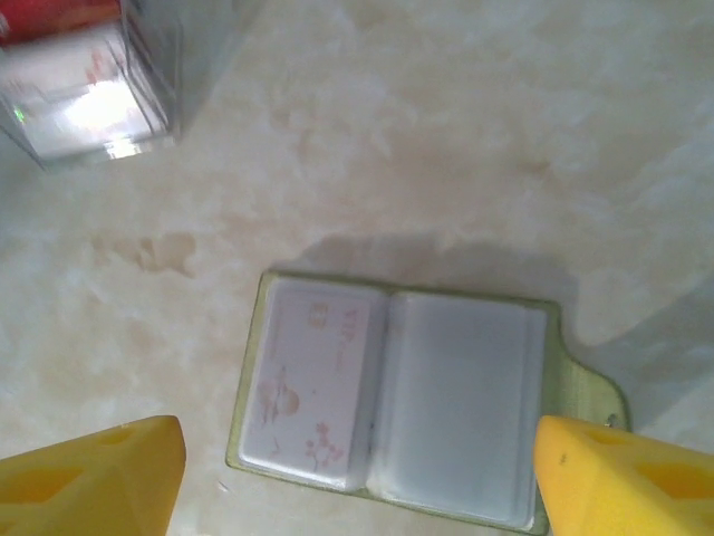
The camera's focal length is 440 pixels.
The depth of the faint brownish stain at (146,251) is 271 millimeters.
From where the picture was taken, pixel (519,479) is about 194 millimeters away.
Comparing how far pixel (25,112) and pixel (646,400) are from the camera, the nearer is pixel (646,400).
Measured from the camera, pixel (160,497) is 84 millimeters away.
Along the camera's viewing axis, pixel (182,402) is 243 millimeters out.
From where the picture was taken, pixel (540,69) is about 245 millimeters away.
